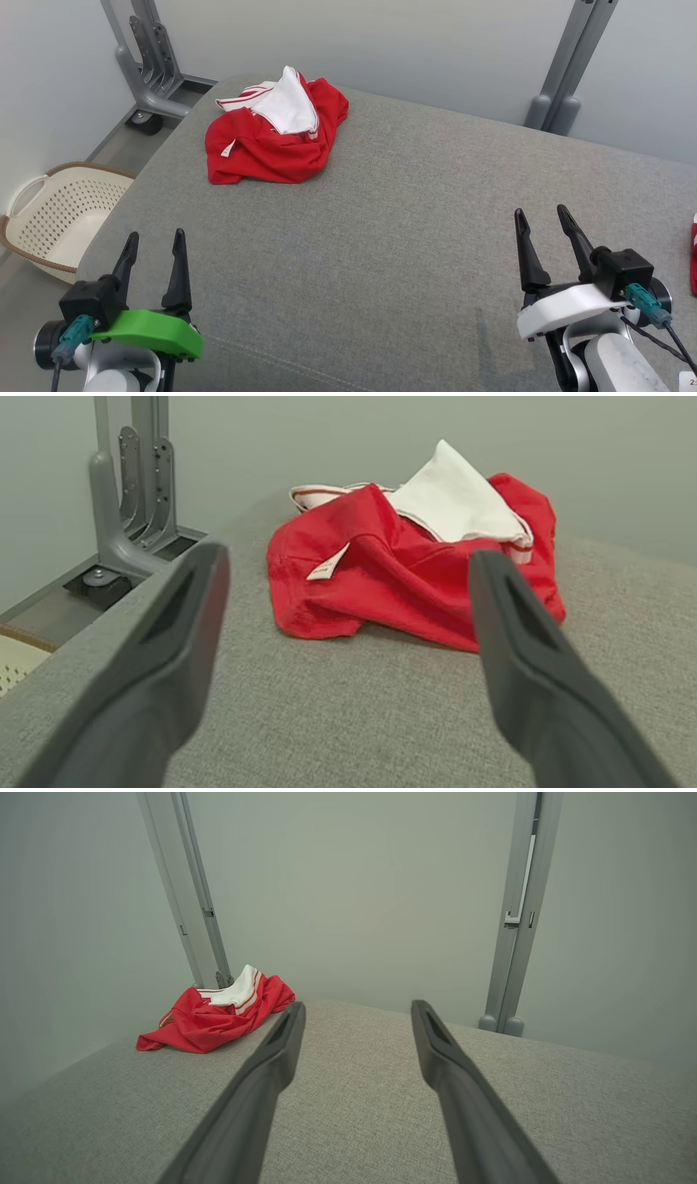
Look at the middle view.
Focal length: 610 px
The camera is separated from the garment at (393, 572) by 36 cm.
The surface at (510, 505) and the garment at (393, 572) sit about 13 cm from each other.
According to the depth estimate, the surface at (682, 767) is 31 cm from the camera.
